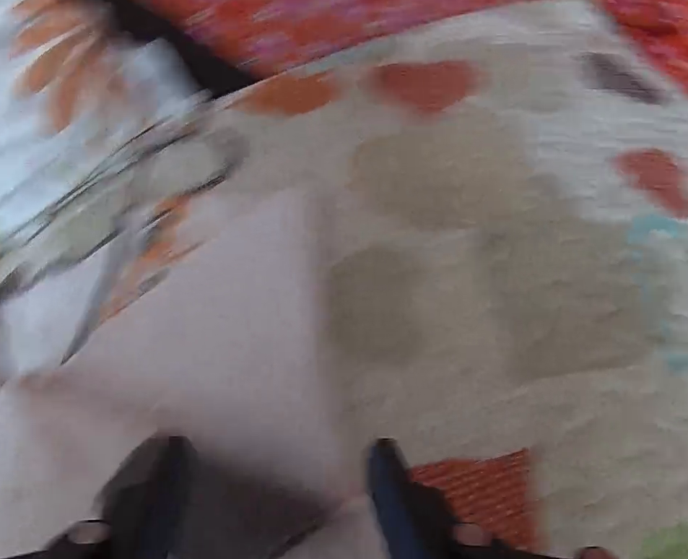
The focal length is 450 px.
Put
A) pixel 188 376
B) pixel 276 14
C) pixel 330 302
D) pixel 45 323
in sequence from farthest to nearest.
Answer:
1. pixel 276 14
2. pixel 45 323
3. pixel 330 302
4. pixel 188 376

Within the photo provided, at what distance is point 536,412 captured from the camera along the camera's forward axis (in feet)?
0.563

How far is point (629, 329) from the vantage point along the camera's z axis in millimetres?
183

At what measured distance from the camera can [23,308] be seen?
28.6 cm

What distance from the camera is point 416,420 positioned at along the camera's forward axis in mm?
181

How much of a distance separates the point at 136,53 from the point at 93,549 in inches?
16.53

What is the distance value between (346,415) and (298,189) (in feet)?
0.484

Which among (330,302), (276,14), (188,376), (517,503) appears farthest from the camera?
(276,14)

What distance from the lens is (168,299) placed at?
0.775 ft

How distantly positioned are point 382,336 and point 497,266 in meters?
0.070

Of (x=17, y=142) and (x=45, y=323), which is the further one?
(x=17, y=142)

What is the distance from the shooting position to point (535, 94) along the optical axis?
285 mm

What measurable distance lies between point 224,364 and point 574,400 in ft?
0.531

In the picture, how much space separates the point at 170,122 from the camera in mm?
361

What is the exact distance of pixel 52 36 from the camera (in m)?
0.279

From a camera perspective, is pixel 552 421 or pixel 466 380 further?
pixel 466 380

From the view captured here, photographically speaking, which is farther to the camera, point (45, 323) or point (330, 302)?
point (45, 323)

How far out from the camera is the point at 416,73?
32.8cm

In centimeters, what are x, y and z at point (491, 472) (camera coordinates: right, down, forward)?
(6.2, 7.5, 16.1)

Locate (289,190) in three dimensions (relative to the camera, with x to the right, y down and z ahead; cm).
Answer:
(-3.3, -5.7, 27.5)

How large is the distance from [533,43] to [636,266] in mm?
237

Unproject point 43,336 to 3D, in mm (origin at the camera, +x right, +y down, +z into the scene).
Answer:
(-208, 35, 257)

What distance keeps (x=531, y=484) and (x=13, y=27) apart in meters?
0.475
